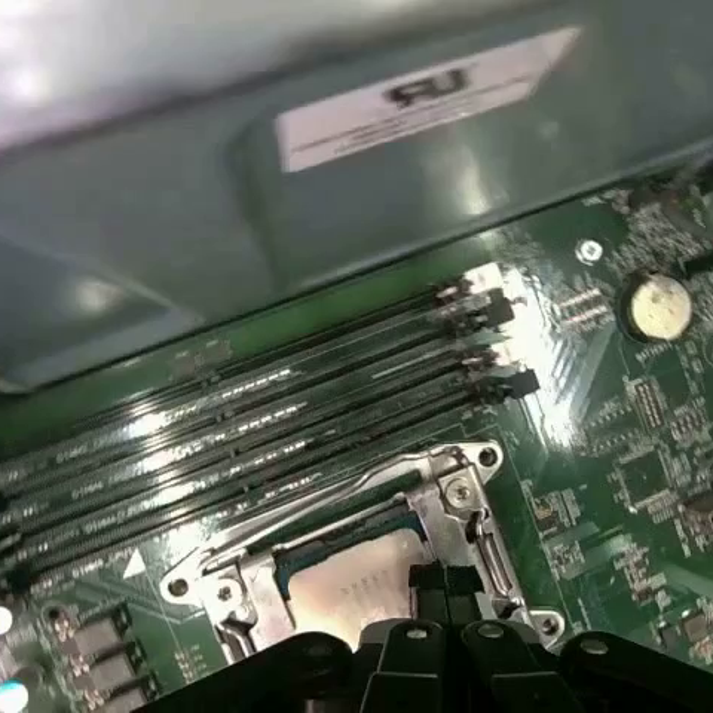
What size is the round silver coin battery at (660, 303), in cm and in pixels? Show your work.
Real size ≈ 1.9 cm
Edges: (660, 275), (660, 337)
Size in pixels = 337 - 275 = 62 px
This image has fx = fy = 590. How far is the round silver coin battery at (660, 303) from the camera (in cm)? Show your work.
Distance = focal length * real size / size in pixels = 590 * 1.9 / 62 = 18.1 cm
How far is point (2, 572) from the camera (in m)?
0.147
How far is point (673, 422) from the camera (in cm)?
18.8
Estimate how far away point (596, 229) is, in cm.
18.3
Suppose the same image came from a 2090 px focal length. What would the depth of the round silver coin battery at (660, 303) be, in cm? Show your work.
Distance = focal length * real size / size in pixels = 2090 * 1.9 / 62 = 64.0 cm
